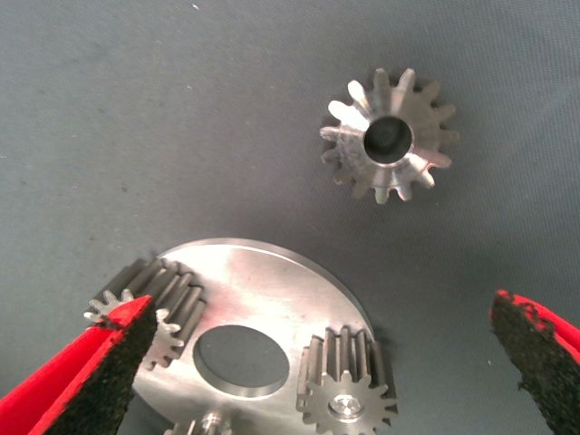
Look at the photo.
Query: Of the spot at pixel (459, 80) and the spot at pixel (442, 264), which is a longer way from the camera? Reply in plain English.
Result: I'd go with the spot at pixel (442, 264).
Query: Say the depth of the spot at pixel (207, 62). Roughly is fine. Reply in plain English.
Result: Roughly 12 cm from the viewpoint.
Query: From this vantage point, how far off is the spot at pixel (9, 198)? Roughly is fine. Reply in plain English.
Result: 16 cm.
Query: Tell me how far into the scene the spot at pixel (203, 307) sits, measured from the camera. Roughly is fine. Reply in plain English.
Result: I'd say 16 cm.
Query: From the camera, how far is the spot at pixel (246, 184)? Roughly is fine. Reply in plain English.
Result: Around 14 cm.
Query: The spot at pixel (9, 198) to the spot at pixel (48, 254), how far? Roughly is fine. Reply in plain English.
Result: Looks like 3 cm.
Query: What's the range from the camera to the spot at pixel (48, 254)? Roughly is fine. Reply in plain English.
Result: Approximately 17 cm.
